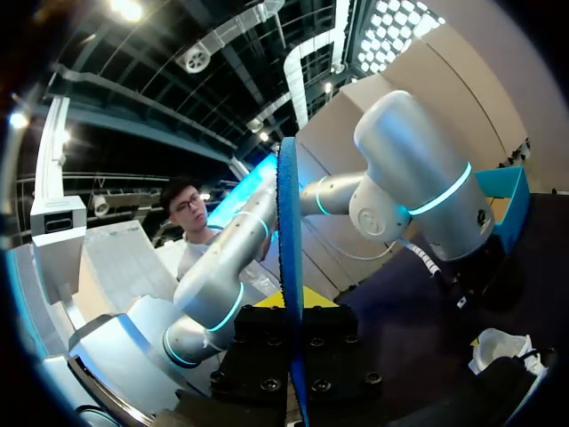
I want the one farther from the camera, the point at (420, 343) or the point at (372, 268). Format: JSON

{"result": "point at (372, 268)"}

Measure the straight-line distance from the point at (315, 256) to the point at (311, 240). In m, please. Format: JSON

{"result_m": 0.20}

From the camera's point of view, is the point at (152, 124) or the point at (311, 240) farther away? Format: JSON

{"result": "point at (152, 124)"}

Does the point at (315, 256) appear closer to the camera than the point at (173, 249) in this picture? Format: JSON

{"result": true}

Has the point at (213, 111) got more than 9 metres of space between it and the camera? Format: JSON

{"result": false}

